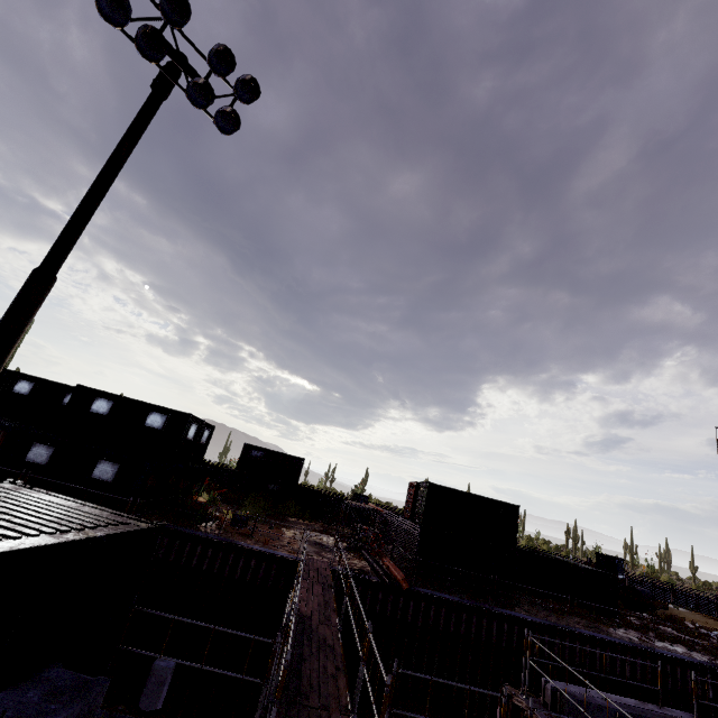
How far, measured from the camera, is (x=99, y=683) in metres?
3.30

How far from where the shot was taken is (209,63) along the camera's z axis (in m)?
7.48

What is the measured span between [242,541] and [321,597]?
7.01 meters

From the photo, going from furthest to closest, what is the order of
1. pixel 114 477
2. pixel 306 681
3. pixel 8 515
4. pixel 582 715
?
1. pixel 114 477
2. pixel 582 715
3. pixel 306 681
4. pixel 8 515

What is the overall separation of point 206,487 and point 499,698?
30.1 m

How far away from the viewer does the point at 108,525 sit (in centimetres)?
432

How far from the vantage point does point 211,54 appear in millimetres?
7480

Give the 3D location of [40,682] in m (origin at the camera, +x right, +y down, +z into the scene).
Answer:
(-2.78, 2.82, 3.13)

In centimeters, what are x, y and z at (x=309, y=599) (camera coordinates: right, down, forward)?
(-163, 784, 1170)

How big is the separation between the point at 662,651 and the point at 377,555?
1482cm

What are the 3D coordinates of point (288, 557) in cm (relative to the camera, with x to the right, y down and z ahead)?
(-330, 932, 1691)

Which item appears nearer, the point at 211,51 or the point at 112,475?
the point at 211,51

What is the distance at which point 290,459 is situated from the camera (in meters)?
35.2

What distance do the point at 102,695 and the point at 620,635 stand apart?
2494 cm

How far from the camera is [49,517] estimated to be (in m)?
4.00

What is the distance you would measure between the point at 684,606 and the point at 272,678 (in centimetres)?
3957

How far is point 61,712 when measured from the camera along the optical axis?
287cm

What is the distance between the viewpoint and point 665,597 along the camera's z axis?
30.3 metres

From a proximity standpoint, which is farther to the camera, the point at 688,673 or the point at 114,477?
the point at 688,673

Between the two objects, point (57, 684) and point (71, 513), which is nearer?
point (57, 684)

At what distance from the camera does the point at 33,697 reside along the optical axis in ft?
9.70

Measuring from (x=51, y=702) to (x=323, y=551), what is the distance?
61.9ft

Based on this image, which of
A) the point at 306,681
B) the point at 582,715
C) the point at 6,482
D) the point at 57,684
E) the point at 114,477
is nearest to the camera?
the point at 57,684
